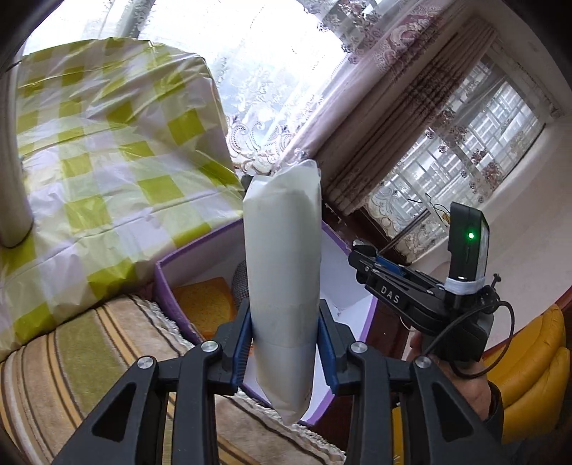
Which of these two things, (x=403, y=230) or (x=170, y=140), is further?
(x=403, y=230)

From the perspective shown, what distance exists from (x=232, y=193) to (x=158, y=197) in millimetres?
128

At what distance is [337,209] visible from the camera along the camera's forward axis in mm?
1845

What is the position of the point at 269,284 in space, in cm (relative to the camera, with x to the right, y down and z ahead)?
(-0.6, 1.7, 9.2)

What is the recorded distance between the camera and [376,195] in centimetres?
188.1

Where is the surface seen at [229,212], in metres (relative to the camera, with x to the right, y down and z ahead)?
(-0.081, -0.047, 0.318)

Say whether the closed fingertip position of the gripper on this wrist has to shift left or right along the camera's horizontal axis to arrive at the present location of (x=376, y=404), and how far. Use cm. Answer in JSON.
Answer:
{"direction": "right", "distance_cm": 2.7}

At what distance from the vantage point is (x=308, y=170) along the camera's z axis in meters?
0.09

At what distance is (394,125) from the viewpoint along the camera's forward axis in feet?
4.29

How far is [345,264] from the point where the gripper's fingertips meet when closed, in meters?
0.30

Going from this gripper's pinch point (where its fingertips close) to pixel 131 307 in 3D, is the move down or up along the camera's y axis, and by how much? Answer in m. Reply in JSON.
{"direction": "down", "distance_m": 0.027}

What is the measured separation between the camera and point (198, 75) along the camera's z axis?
0.964 feet

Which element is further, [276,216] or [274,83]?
[274,83]

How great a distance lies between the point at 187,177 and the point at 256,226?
0.913 ft

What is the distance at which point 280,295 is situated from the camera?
0.09m

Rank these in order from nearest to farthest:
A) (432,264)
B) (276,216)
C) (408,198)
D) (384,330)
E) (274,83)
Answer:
(276,216)
(274,83)
(384,330)
(432,264)
(408,198)

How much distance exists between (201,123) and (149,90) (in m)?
0.15

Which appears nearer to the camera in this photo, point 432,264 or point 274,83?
point 274,83

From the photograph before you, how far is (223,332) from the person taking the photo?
0.09m

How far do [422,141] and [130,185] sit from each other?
197.4 centimetres

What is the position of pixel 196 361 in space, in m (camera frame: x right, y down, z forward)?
(-0.032, 0.043, 0.068)

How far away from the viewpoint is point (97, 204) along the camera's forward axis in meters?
0.20

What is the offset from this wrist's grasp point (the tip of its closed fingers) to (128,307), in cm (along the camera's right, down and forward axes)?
(-15.0, 2.6, 3.8)

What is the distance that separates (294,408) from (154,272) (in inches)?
7.75

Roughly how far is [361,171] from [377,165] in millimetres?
142

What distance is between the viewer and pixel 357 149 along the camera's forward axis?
154.0 centimetres

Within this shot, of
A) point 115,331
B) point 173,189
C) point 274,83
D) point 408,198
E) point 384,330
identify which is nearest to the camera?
point 115,331
